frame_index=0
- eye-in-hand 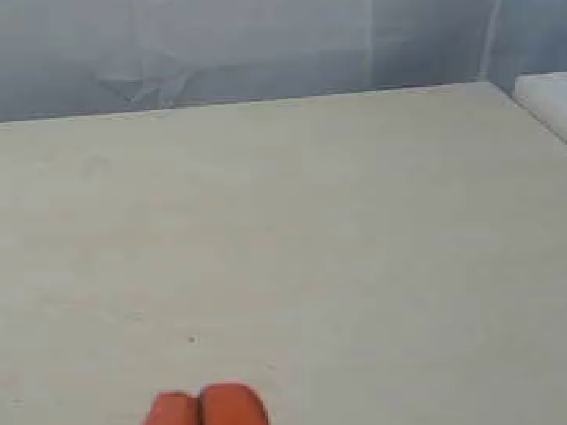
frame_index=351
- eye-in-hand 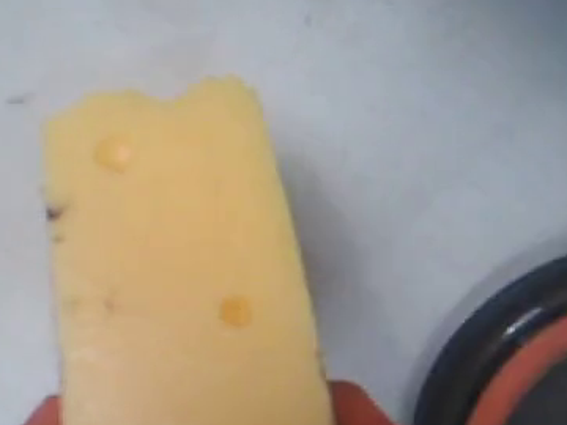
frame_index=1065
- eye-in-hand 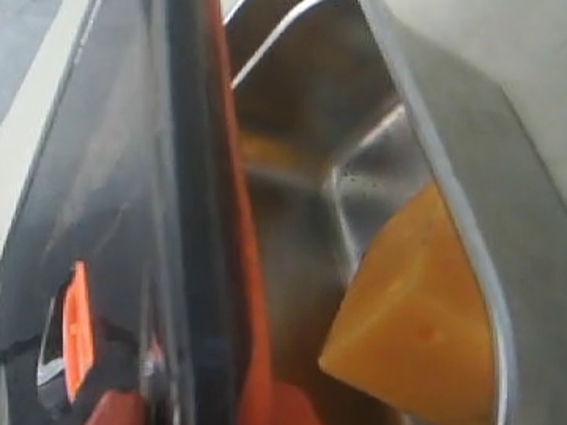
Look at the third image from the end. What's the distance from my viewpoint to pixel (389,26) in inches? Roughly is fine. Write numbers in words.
twenty-nine inches
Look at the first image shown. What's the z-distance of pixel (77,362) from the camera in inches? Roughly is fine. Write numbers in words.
sixteen inches
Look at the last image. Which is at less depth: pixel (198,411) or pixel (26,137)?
pixel (198,411)
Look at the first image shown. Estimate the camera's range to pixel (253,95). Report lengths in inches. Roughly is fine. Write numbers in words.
thirty inches
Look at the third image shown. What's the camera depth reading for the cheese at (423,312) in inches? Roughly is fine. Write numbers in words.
seven inches
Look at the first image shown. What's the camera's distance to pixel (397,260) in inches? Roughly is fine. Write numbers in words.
twenty inches
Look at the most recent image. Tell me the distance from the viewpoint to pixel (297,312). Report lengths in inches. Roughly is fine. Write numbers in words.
nine inches
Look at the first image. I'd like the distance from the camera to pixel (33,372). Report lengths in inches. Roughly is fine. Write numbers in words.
sixteen inches
